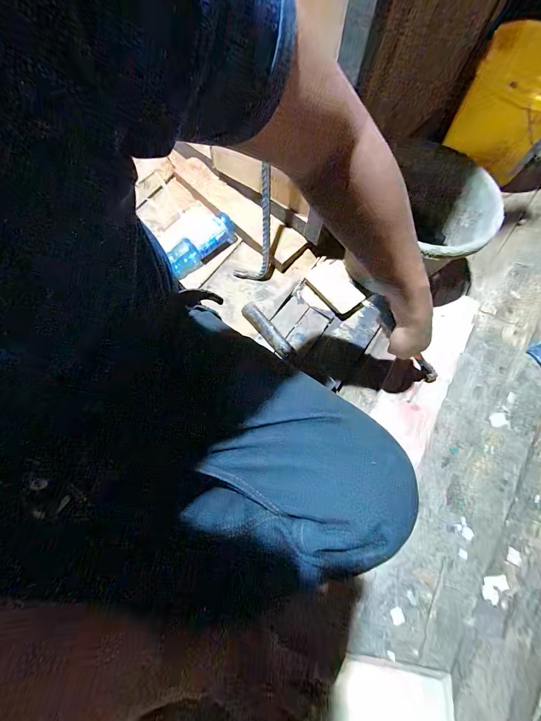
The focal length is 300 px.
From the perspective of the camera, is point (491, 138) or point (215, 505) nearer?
point (215, 505)

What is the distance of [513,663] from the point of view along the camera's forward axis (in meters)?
0.47

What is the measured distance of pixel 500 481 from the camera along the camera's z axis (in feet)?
1.79

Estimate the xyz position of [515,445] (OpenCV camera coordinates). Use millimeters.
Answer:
(473, 161, 567)

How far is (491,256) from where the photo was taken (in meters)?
0.73

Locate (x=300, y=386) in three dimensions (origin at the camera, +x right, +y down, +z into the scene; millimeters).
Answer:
(37, 29, 346)

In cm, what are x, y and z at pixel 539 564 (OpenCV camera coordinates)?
(45.6, 34.2, 50.5)

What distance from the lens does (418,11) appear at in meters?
0.47

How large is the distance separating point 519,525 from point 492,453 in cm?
12.1

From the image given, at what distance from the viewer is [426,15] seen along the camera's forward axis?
0.49 metres

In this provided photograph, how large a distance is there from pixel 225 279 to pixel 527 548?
770mm

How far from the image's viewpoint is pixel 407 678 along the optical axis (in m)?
0.44

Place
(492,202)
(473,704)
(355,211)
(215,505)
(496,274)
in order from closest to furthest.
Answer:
1. (355,211)
2. (215,505)
3. (473,704)
4. (492,202)
5. (496,274)

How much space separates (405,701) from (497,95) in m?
1.13

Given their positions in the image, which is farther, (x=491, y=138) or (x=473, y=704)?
(x=491, y=138)

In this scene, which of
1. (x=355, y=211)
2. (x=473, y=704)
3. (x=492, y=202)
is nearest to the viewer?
(x=355, y=211)

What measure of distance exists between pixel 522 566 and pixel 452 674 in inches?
8.04

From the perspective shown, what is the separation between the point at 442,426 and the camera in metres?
0.58

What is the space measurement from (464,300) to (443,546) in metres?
0.47

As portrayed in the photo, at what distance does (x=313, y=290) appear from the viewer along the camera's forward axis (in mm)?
680

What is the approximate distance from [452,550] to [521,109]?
92.4 cm

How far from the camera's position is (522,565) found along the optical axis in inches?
19.93

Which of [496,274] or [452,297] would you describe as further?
[496,274]
